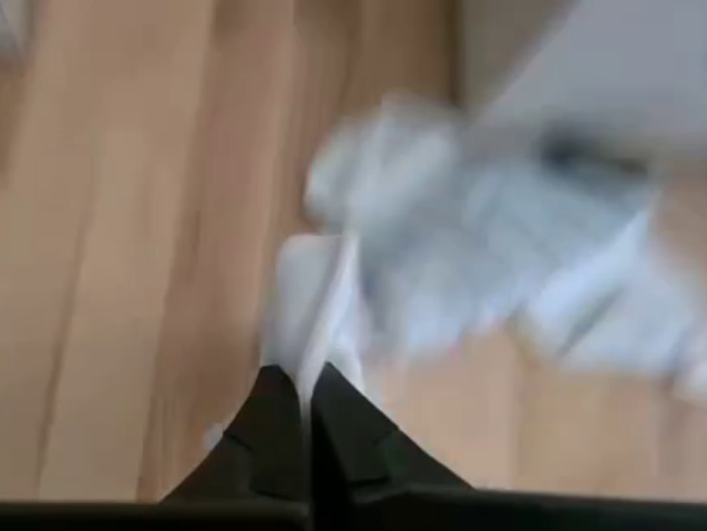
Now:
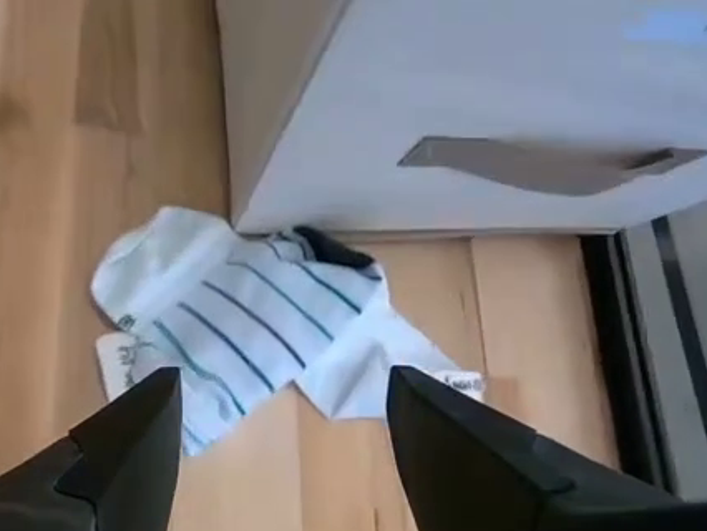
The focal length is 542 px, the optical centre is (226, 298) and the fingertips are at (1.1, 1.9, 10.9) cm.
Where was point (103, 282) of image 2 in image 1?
[320, 174]
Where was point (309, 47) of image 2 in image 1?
out of view
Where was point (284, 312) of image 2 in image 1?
[515, 234]
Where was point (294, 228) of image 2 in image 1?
[546, 132]
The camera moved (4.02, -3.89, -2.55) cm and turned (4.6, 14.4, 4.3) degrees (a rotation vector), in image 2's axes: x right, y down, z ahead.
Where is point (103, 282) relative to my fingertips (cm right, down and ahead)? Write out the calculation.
Match in image 1: (320, 174)
Lens distortion: small
With the camera's turn undone = (320, 174) rotated by (-4.6, -14.4, -4.3) degrees = (175, 219)
Shift in x = 175 - 103 = 72 px
Pixels from centre = 175 - 226 = -51 px
Depth = (focal length * move right - pixels from centre * move ahead) / shift = (542 * 4.02 - (-51) * (-2.55)) / 72 = (2178.84 - 130.05) / 72 = 2048.79 / 72 = 28.5 cm
Right of the camera = (x - centre x) * depth / focal length = (103 - 226) * 28.5 / 542 = -6.5 cm
Down from the camera = (y - centre y) * depth / focal length = (282 - 298) * 28.5 / 542 = -0.8 cm
Offset = (right, down, depth) - fingertips = (-6.5, -0.8, 28.5) - (1.1, 1.9, 10.9) = (-7.6, -2.7, 17.6) cm
Between the fingers? no
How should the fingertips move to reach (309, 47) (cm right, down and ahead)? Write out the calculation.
Match in image 1: out of view, so can't triangulate
Depth by eye ≈ 17.3 cm
Right of the camera = (x - centre x) * depth / focal length = (309 - 226) * 17.3 / 542 = 2.6 cm
Down from the camera = (y - centre y) * depth / focal length = (47 - 298) * 17.3 / 542 = -8.0 cm
Offset = (right, down, depth) - fingertips = (2.6, -8.0, 17.3) - (1.1, 1.9, 10.9) = (1.5, -9.9, 6.4) cm
Between the fingers? no
